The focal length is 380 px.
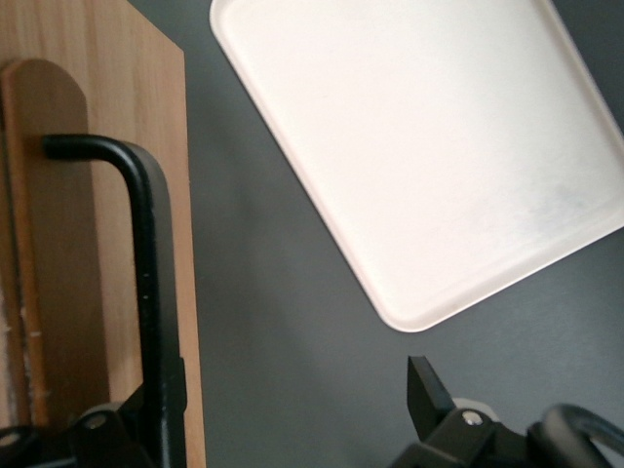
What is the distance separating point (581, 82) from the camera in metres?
0.34

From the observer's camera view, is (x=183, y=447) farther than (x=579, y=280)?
No

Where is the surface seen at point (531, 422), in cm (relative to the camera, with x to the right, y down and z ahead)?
(22.5, 19.7, 38.8)

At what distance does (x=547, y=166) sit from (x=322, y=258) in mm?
234

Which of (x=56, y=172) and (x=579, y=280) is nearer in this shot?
(x=56, y=172)

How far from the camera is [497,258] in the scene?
36.9cm

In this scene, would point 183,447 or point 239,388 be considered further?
point 239,388

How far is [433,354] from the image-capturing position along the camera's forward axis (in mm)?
388

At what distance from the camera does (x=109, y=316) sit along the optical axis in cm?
13.8

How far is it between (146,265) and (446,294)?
0.33m

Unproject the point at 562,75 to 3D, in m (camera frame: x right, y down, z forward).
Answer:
(0.226, -0.146, 0.342)

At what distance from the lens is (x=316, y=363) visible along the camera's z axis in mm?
400

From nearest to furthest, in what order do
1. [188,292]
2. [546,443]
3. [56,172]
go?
1. [546,443]
2. [56,172]
3. [188,292]

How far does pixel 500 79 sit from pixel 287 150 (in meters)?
0.21

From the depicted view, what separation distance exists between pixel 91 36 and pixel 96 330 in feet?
0.36

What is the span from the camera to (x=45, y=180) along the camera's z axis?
11.2 centimetres

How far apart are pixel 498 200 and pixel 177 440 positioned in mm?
343

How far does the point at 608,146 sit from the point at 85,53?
414mm

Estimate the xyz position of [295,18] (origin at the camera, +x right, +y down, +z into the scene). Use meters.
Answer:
(-0.020, -0.206, 0.356)

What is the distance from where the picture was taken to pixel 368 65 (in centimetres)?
35.6

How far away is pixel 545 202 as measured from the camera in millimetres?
358

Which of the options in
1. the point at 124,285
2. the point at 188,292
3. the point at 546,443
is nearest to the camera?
the point at 546,443

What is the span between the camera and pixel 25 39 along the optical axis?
11.2 cm
